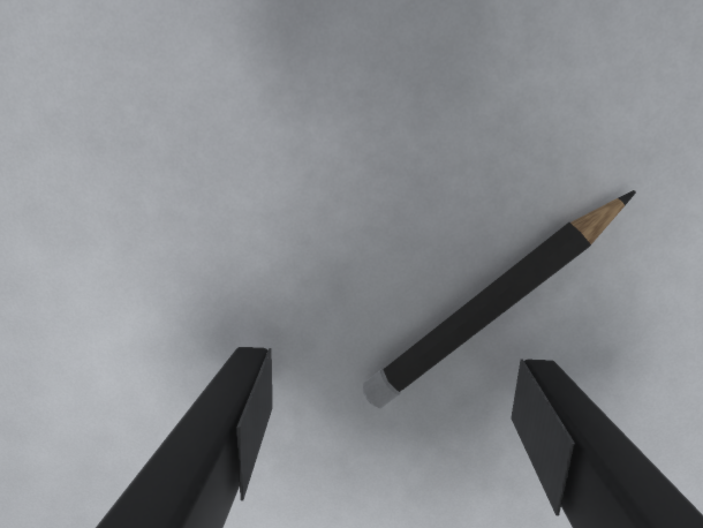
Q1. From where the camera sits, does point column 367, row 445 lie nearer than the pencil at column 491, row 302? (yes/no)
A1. no

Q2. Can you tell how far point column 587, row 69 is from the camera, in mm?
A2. 110

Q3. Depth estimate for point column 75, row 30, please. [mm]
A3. 114

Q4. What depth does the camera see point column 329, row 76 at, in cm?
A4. 11.4

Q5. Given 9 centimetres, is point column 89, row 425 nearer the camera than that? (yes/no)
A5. no

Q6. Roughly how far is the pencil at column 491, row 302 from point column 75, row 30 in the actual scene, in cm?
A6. 12.3

